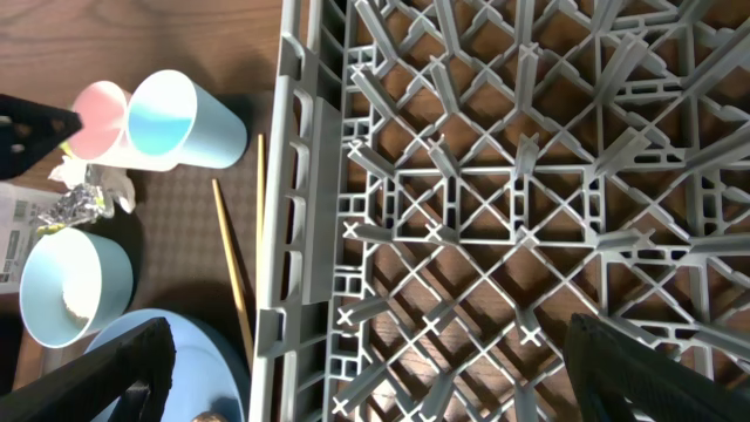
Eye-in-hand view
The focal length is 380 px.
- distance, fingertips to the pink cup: 36 cm
